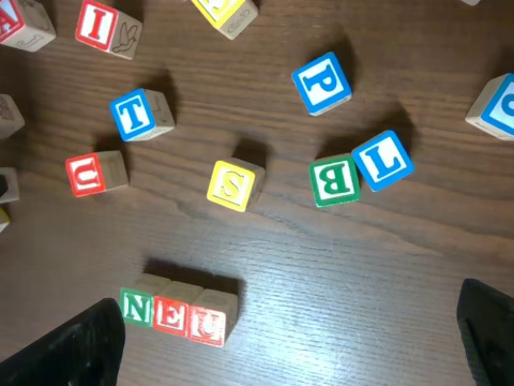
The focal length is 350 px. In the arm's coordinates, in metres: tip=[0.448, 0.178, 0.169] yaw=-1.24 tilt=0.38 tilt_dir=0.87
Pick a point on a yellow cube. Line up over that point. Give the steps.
Yellow cube: at (238, 175)
Going straight down, the gripper lands at: (326, 214)
Offset right in the image ≈ -0.059 m
Offset up in the image ≈ 0.031 m
Image right, in the arm's axes = (cos(yaw), sin(yaw)) = (cos(-1.24), sin(-1.24)) = (0.325, -0.946)
Image up, in the arm's axes = (-sin(yaw), cos(yaw)) = (0.946, 0.325)
Move = offset right · image right + offset up · image up = -0.059 · (0.325, -0.946) + 0.031 · (0.946, 0.325) = (0.010, 0.066) m
Goal = tip + move = (0.448, 0.178) + (0.010, 0.066) = (0.458, 0.244) m
Length of the move = √(0.010² + 0.066²) = 0.067 m
Lined up to begin with (within 0.02 m)? 0.067 ≥ 0.02, so no
